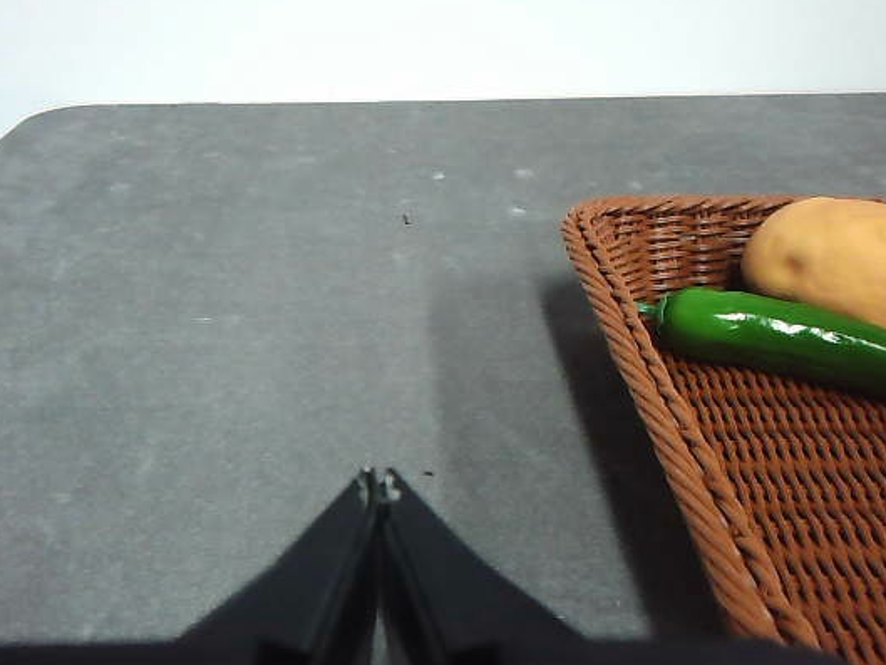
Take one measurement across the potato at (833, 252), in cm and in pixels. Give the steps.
Real size ≈ 5.0 cm
Endpoints: (818, 305), (848, 200)
Size in pixels = sqrt((848 - 818)^2 + (305 - 200)^2) = 109 px
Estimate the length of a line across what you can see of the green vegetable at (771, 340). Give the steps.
Real size ≈ 3.2 cm
Endpoints: (765, 370), (780, 300)
Size in pixels = sqrt((780 - 765)^2 + (370 - 300)^2) = 72 px
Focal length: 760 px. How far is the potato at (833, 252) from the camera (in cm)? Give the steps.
Depth = focal length * real size / size in pixels = 760 * 5.0 / 109 = 34.9 cm
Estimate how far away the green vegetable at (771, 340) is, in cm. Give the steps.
Depth = focal length * real size / size in pixels = 760 * 3.2 / 72 = 33.8 cm
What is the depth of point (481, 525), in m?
0.286
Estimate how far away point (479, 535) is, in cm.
28.2
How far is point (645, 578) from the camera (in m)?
0.264
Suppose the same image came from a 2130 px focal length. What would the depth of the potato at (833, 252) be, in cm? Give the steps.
Depth = focal length * real size / size in pixels = 2130 * 5.0 / 109 = 97.7 cm
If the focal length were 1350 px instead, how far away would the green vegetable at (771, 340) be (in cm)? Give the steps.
Depth = focal length * real size / size in pixels = 1350 * 3.2 / 72 = 60.0 cm
